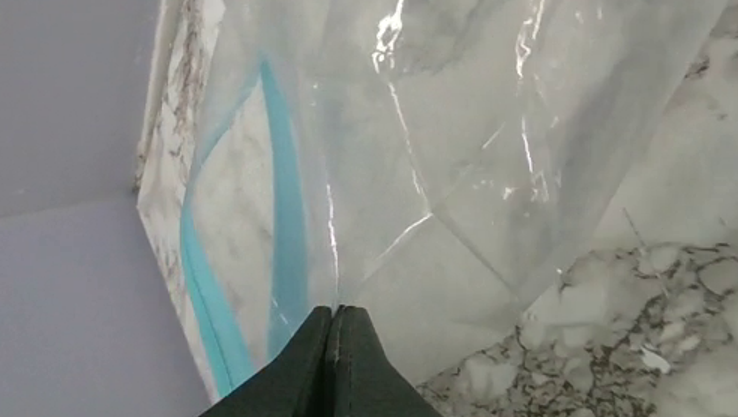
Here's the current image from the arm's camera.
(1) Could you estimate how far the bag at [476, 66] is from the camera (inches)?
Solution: 8.6
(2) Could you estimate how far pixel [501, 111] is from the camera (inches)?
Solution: 8.4
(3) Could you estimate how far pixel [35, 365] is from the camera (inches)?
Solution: 22.8
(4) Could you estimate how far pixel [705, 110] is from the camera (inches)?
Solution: 6.3
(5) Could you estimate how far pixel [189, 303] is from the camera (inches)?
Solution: 22.2
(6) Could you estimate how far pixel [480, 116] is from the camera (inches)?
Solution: 8.8
